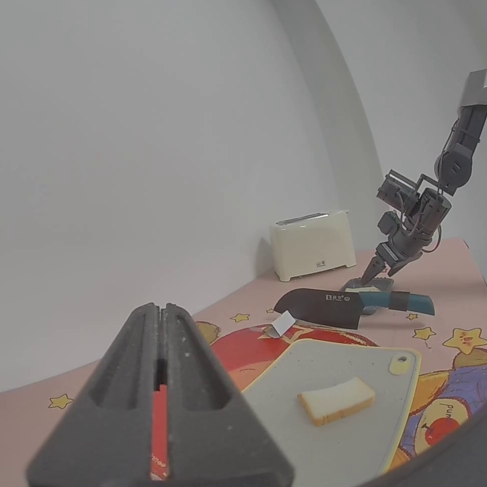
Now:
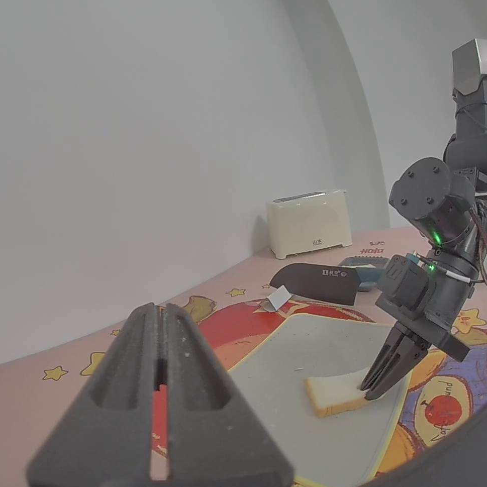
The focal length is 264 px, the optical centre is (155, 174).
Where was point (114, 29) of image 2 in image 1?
[116, 57]
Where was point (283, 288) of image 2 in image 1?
[287, 314]
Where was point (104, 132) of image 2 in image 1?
[107, 160]
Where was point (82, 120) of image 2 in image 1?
[85, 149]
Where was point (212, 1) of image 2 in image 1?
[212, 25]
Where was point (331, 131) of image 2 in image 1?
[332, 149]
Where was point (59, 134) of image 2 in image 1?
[63, 164]
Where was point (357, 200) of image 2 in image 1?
[360, 217]
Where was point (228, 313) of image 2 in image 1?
[232, 340]
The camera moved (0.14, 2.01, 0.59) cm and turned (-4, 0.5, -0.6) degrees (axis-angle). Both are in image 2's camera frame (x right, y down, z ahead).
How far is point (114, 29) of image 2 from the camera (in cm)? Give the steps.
In image 1: (116, 57)
Lens distortion: too large to triangulate
Depth ≈ 59.9 cm
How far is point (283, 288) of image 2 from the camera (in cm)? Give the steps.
In image 1: (287, 314)
Lens distortion: too large to triangulate
Depth ≈ 44.3 cm
